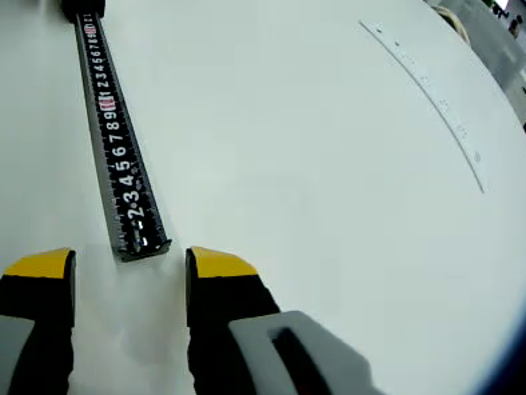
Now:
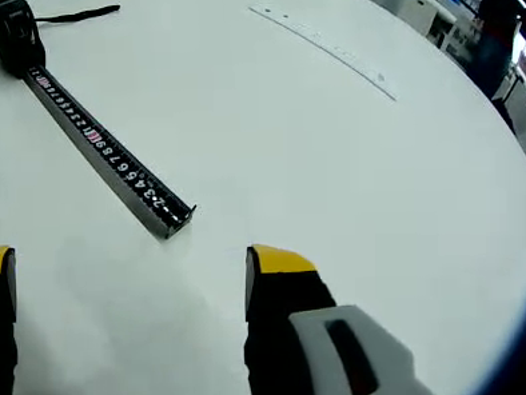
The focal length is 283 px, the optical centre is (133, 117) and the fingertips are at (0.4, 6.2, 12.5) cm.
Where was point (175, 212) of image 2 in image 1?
[148, 234]
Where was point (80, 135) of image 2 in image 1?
[93, 98]
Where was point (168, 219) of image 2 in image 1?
[133, 240]
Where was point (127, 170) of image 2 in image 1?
[122, 156]
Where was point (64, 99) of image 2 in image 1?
[101, 54]
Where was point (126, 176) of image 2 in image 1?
[115, 164]
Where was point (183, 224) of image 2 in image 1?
[149, 255]
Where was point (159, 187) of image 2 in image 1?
[145, 194]
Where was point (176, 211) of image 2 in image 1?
[150, 234]
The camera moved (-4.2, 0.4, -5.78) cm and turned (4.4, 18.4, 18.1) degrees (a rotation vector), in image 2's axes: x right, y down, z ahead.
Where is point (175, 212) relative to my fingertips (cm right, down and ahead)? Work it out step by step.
Match in image 1: (148, 234)
Lens distortion: small
Corrected for the turn = (148, 234) rotated by (-4.4, -18.4, -18.1) degrees = (98, 266)
Disparity in x = 98 - 175 = -77 px
Pixels from centre = 98 - 133 = -35 px
Depth = (focal length * move right - pixels from centre * move ahead) / disparity = (283 * (-4.2) - (-35) * (-5.78)) / (-77) = (-1188.6 - 202.3) / (-77) = -1390.9 / (-77) = 18.1 cm
Right of the camera ≈ 2.8 cm
Down from the camera ≈ 6.4 cm
From the fingertips = (right, down, depth) - fingertips = (2.8, 6.4, 18.1) - (0.4, 6.2, 12.5) = (2.4, 0.2, 5.6) cm
Between the fingers? no
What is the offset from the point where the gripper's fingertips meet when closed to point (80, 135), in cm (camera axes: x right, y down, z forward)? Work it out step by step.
Match in image 1: (93, 98)
Lens distortion: small
Corrected for the turn = (93, 98) rotated by (-4.4, -18.4, -18.1) degrees = (-7, 149)
Disparity in x = -7 - 80 = -87 px
Pixels from centre = -7 - 133 = -140 px
Depth = (focal length * move right - pixels from centre * move ahead) / disparity = (283 * (-4.2) - (-140) * (-5.78)) / (-87) = (-1188.6 - 809.2) / (-87) = -1997.8 / (-87) = 23.0 cm
Right of the camera = (x - centre x) * depth / focal length = (80 - 133) * 23.0 / 283 = -4.3 cm
Down from the camera = (y - centre y) * depth / focal length = (135 - 117) * 23.0 / 283 = 1.5 cm
From the fingertips = (right, down, depth) - fingertips = (-4.3, 1.5, 23.0) - (0.4, 6.2, 12.5) = (-4.7, -4.7, 10.5) cm
Between the fingers? no
